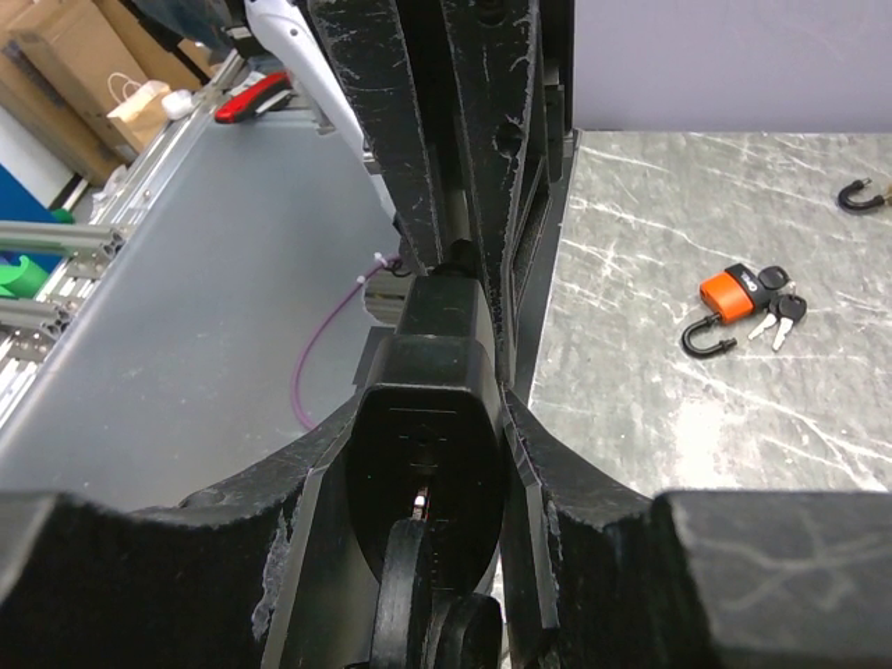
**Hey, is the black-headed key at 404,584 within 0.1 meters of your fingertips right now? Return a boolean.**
True

